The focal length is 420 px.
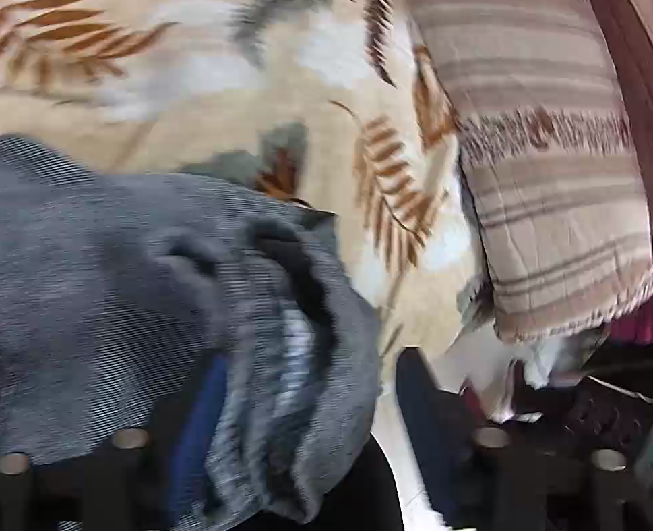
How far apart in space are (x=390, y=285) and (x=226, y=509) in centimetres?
22.6

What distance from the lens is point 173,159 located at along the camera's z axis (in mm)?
203

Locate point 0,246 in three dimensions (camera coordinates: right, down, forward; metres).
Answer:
(-0.120, -0.006, 0.119)

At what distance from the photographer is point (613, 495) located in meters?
0.060

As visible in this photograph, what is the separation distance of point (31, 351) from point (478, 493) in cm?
14.6

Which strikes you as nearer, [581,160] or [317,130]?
[317,130]

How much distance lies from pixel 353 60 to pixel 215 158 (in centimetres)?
23.1

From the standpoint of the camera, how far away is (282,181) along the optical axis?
283 mm

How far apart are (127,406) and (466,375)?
4.009ft

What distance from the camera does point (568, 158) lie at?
0.449 meters

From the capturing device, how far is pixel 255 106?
0.238 metres

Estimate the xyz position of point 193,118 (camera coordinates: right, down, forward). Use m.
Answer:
(-0.073, -0.081, 0.210)

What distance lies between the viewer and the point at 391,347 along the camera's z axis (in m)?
0.341

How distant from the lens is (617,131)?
0.487 metres

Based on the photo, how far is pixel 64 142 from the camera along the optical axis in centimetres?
17.7

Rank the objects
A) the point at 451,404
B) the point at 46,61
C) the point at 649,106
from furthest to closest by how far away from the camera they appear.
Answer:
the point at 649,106 > the point at 46,61 > the point at 451,404

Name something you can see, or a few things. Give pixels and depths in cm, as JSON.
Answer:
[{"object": "grey pants", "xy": [15, 295], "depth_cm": 11.9}, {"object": "striped blanket", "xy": [527, 106], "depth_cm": 44.6}]

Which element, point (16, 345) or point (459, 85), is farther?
point (459, 85)
